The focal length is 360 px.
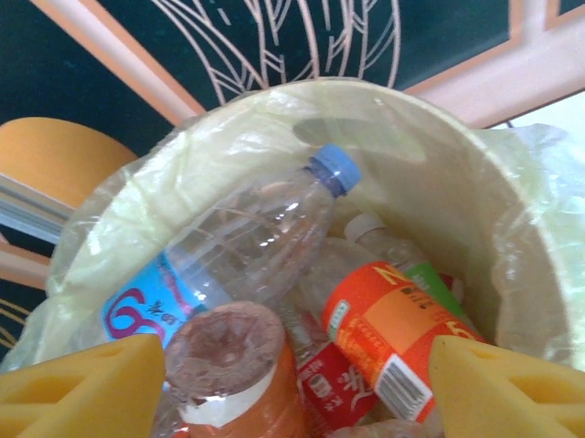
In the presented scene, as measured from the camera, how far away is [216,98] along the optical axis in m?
0.381

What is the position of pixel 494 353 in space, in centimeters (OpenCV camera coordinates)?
(4.5, 2.9, 7.9)

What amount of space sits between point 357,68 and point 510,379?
0.357 metres

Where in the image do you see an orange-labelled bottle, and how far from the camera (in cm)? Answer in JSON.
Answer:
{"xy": [402, 329], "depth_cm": 17.5}

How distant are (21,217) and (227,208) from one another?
0.384 meters

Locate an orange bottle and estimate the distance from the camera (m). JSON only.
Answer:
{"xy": [229, 350], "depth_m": 0.156}

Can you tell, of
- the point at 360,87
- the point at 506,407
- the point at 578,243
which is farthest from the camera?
the point at 360,87

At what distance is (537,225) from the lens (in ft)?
0.376

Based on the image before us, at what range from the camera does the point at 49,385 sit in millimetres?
71

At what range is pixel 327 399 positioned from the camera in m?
0.226

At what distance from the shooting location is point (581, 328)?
0.331ft

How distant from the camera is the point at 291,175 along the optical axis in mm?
224

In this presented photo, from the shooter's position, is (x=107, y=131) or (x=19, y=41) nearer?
(x=19, y=41)

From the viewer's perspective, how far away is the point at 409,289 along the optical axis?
193mm

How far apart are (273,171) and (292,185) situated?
23 millimetres

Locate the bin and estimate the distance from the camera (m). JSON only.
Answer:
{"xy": [275, 101], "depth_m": 0.209}

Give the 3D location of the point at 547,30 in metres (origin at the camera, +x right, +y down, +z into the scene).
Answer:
(0.257, -0.191, 0.359)

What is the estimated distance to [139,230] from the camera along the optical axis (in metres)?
0.258

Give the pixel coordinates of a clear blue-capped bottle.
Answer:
(251, 241)

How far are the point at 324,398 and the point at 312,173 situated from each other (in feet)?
0.463

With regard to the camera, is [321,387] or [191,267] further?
[321,387]
